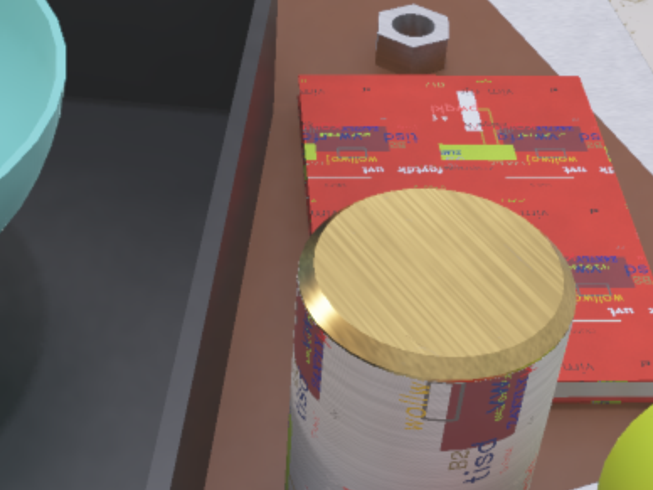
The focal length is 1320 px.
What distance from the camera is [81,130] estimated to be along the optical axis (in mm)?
564

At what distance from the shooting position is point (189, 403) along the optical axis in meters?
0.360

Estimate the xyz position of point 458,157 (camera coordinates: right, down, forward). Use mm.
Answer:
(55, -36, 550)

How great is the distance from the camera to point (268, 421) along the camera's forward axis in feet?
1.479

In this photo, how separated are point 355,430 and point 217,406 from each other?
0.364 ft

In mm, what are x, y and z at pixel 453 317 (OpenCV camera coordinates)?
(32, 18, 337)

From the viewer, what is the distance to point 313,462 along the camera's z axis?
1.215 ft

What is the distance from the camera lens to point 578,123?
22.53 inches

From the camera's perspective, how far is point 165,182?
54.1 centimetres

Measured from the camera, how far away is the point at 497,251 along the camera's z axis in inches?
14.05

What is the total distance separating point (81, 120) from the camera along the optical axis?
0.569 m

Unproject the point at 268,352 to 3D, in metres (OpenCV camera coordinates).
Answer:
(-0.021, 0.039, 0.476)

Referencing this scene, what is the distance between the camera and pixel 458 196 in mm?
374
